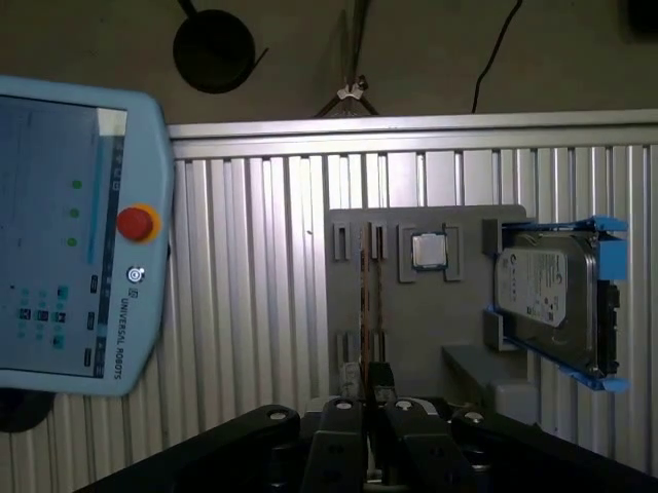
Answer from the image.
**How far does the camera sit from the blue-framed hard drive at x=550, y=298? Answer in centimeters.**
31.6 centimeters

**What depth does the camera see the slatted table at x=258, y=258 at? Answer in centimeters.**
41.9 centimeters

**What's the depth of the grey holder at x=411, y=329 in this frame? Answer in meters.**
0.418 meters

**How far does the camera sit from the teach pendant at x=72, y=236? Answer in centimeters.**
38.7 centimeters

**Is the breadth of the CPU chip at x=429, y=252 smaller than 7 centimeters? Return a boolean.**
True

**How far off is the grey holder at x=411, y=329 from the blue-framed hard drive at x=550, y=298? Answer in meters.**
0.142 meters

